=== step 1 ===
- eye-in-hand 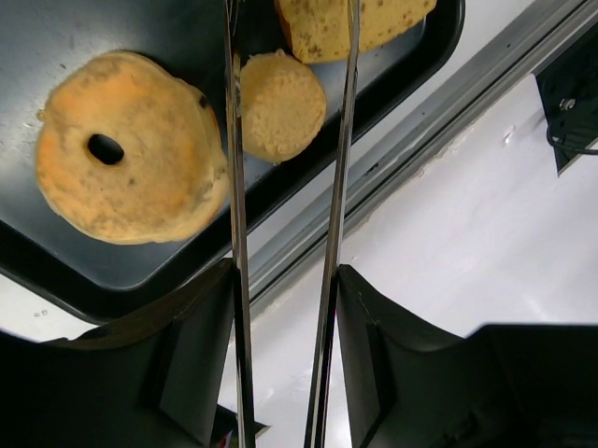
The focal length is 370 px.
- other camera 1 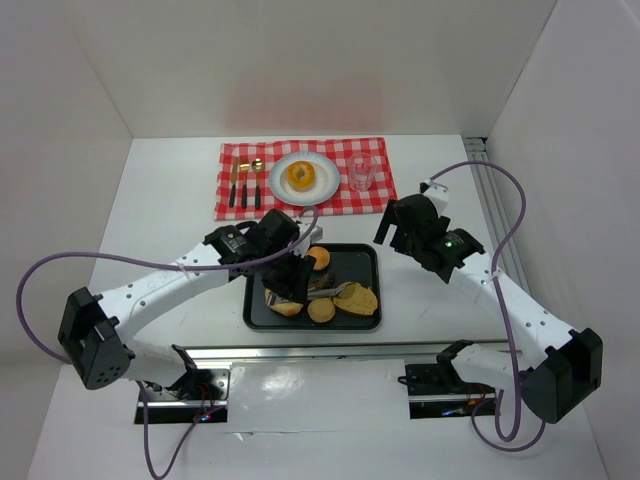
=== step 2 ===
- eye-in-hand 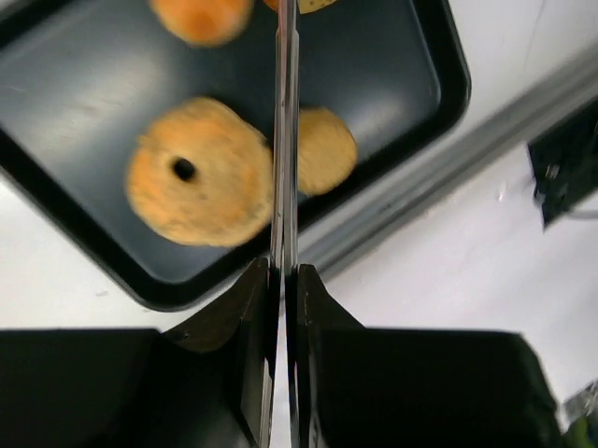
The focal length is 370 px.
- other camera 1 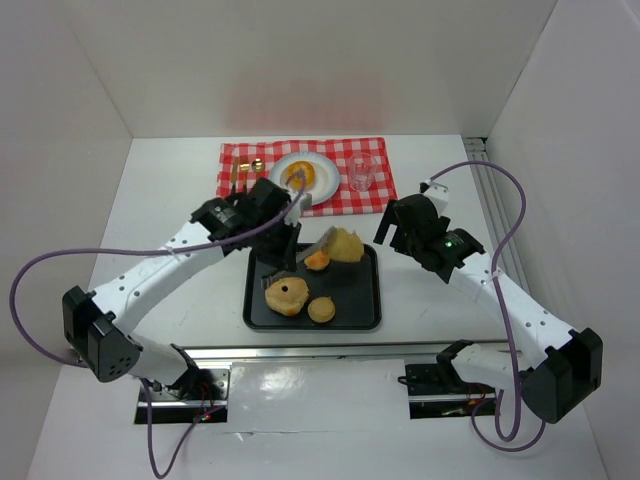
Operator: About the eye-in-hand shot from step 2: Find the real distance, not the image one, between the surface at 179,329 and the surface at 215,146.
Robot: I'd say 200 millimeters.
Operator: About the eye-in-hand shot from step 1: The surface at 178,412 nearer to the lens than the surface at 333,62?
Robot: yes
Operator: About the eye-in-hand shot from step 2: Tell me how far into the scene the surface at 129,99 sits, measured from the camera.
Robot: About 265 millimeters.
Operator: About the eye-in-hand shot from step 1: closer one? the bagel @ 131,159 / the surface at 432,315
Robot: Should be the bagel @ 131,159.
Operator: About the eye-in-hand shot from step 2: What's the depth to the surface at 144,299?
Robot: Somewhere near 308 millimeters.
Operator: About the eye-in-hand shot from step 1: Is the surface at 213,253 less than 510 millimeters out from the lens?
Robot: yes
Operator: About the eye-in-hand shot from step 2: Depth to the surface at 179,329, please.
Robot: The depth is 80 millimeters.
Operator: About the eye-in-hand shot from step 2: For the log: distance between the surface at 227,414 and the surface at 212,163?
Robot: Roughly 216 millimeters in a straight line.
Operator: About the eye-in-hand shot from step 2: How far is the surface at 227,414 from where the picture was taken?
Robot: It's 68 millimeters away.
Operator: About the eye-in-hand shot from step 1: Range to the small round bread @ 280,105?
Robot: Approximately 220 millimeters.
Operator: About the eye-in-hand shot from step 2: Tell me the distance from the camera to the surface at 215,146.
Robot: Depth: 260 millimeters.
